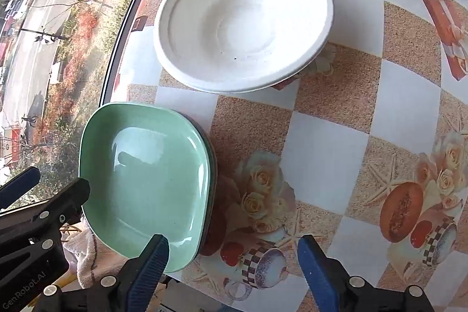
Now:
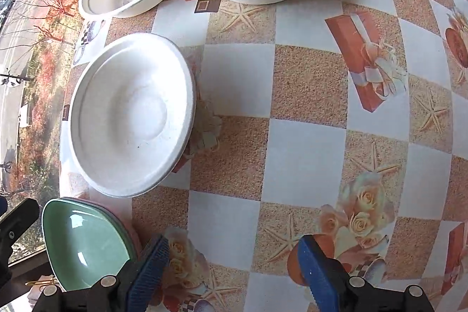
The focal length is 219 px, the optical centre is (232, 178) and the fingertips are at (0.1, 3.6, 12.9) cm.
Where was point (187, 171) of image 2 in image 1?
[293, 90]
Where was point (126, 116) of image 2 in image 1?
[223, 28]
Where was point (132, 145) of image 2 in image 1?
[228, 55]
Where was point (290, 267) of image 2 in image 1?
[382, 215]
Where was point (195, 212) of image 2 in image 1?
[295, 136]
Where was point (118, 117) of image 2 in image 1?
[214, 26]
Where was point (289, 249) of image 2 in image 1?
[387, 194]
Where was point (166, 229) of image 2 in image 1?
[253, 153]
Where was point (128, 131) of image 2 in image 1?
[224, 42]
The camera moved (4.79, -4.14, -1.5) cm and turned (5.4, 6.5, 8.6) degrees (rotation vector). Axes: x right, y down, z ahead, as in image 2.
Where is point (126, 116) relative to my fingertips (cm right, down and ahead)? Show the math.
Same point in image 1: (223, 28)
Lens distortion: too large to triangulate
Estimated depth ≈ 14.3 cm
Right of the camera ≈ -7.8 cm
Down from the camera ≈ -4.5 cm
From the fingertips = (right, down, depth) - fingertips = (-7.8, -4.5, 14.3) - (0.1, 3.6, 12.9) = (-7.9, -8.1, 1.4) cm
Between the fingers? no
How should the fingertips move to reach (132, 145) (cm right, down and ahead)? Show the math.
Same point in image 1: (228, 55)
Lens distortion: too large to triangulate
Estimated depth ≈ 14.4 cm
Right of the camera ≈ -7.1 cm
Down from the camera ≈ -2.4 cm
From the fingertips = (right, down, depth) - fingertips = (-7.1, -2.4, 14.4) - (0.1, 3.6, 12.9) = (-7.2, -6.0, 1.5) cm
Between the fingers? no
